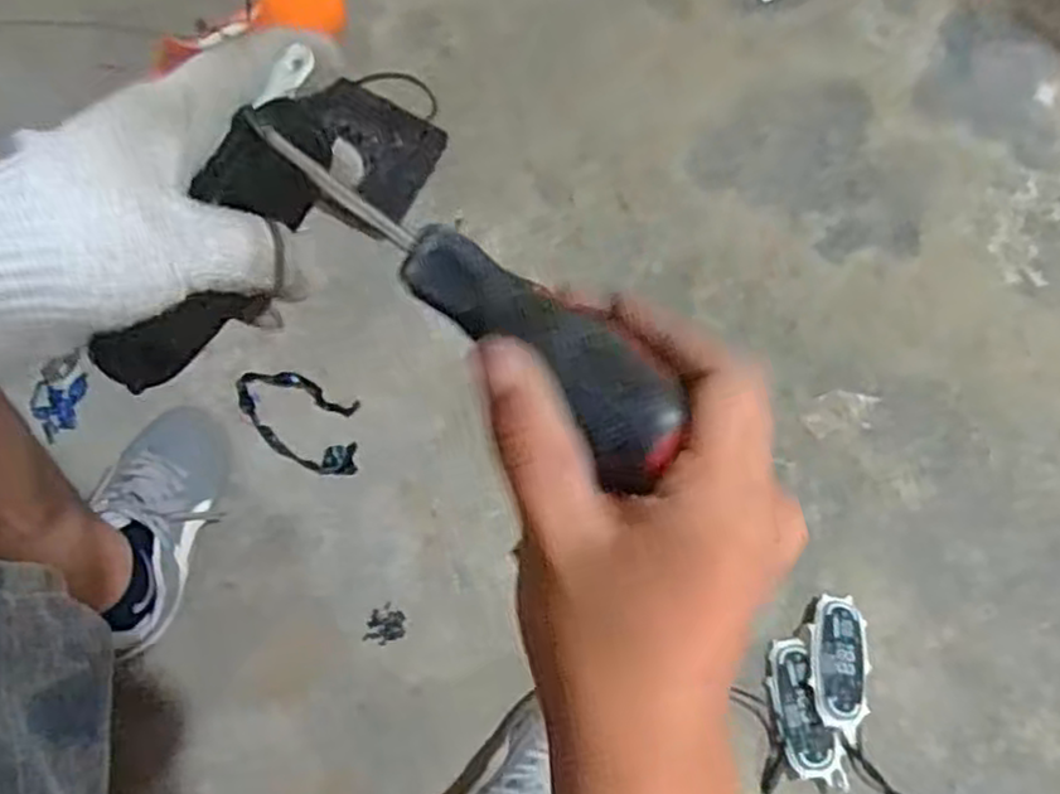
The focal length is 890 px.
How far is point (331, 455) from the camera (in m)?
0.90
